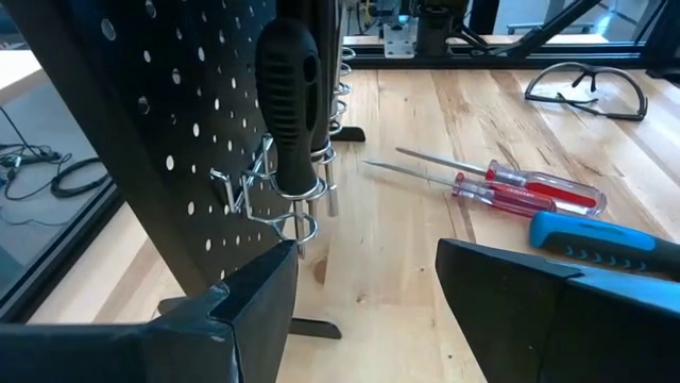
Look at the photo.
If a cloth were dragged sideways across the view toward the left, which would be the final one it met, the blue-handled screwdriver @ (x=593, y=240) or the black-handled screwdriver @ (x=287, y=53)?

the black-handled screwdriver

To make 'the black-handled screwdriver @ (x=287, y=53) is ___ the camera than the blue-handled screwdriver @ (x=593, y=240)' false, which would you put in the blank, closer to or farther from?

farther from

Which direction word would guide someone correctly about where the black-handled screwdriver @ (x=287, y=53) is relative to the blue-handled screwdriver @ (x=593, y=240), right or left?

left

First claim: the black-handled screwdriver @ (x=287, y=53) is closer to the camera than the blue-handled screwdriver @ (x=593, y=240). Second claim: the blue-handled screwdriver @ (x=593, y=240) is closer to the camera than the black-handled screwdriver @ (x=287, y=53). Which should be rejected, the first claim or the second claim?

the second claim

